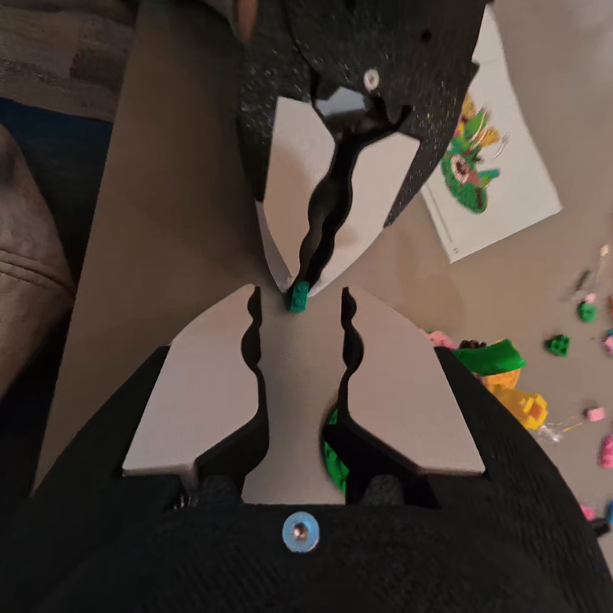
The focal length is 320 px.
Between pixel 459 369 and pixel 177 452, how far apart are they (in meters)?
0.071

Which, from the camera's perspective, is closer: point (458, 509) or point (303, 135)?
point (458, 509)

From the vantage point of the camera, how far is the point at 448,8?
115 millimetres

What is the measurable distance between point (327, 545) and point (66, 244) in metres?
0.294

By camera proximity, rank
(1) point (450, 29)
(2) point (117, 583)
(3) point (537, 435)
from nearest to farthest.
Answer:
(2) point (117, 583), (1) point (450, 29), (3) point (537, 435)

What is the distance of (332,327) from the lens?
192mm

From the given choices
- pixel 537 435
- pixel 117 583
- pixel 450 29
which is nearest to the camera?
pixel 117 583

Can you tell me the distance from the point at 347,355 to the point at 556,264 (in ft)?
0.791

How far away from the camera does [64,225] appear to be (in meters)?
0.255

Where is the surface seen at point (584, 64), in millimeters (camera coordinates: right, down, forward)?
(256, -221, 301)

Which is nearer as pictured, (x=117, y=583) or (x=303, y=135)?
(x=117, y=583)

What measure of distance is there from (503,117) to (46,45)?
112.5cm

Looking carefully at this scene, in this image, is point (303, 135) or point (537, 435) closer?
point (303, 135)

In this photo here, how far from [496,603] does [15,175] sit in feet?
1.028

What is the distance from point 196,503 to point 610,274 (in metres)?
0.357

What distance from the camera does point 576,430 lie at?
0.242 meters

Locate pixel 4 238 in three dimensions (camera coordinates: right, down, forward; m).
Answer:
(-0.184, -0.041, 0.194)

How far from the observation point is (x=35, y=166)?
258 millimetres

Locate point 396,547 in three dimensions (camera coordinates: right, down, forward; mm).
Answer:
(13, 36, 48)

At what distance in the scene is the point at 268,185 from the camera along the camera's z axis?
5.46 inches

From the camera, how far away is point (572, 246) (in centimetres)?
26.6

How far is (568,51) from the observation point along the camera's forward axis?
296mm

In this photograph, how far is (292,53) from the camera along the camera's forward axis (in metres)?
0.115
